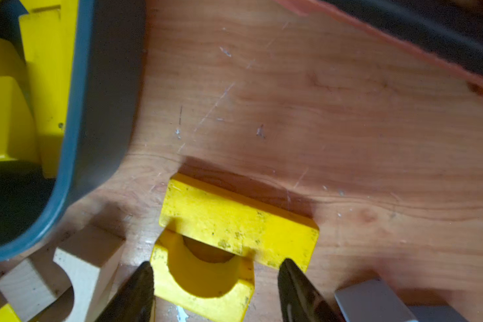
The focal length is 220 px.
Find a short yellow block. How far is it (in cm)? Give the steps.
Pixel: (215, 216)
Edge pixels: (164, 199), (313, 250)
Apparent size = sqrt((313 - 164)**2 + (250 - 199)**2) = 157 px
Real size ~ 9.0 cm
Depth = focal length * real size / apparent size = 220 * 9.0 / 157 = 12.6 cm
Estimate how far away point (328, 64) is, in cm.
12.7
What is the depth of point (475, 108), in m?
0.119
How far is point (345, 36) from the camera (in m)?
0.124
